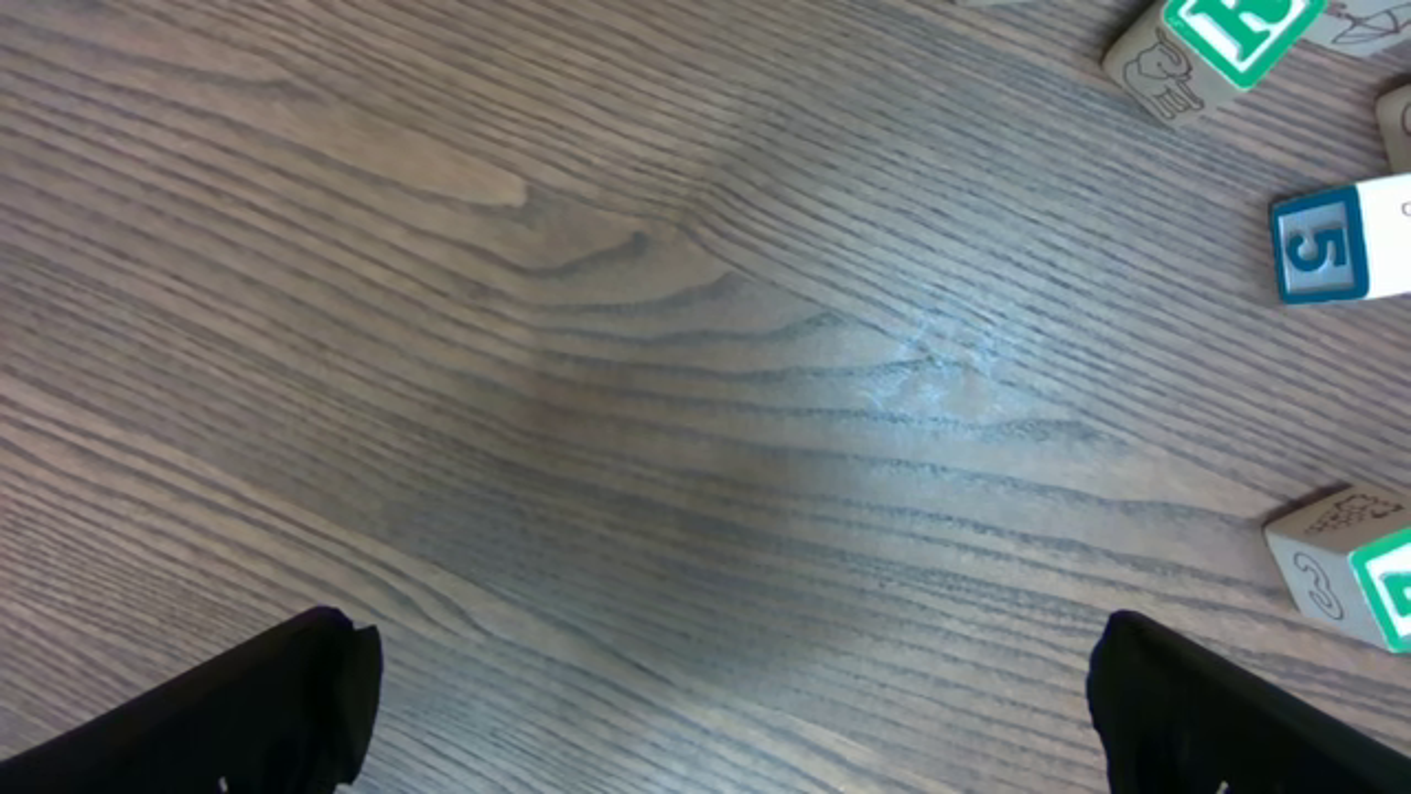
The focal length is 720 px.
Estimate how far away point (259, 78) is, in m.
0.221
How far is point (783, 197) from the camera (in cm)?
21.6
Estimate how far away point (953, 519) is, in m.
0.218
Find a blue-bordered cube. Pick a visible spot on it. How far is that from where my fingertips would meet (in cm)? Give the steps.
Where the fingertips would meet: at (700, 653), depth ≈ 9.5 cm
Blue-bordered cube: at (1339, 230), depth ≈ 18.5 cm
Forward = object depth - fingertip depth = 18.5 - 9.5 = 9.0 cm
Right of the fingertips ≈ 16.6 cm
Down from the fingertips ≈ -7.8 cm
Straight-line distance = √(forward² + right² + down²) = √(9.0² + 16.6² + (-7.8)²) = 20.4 cm
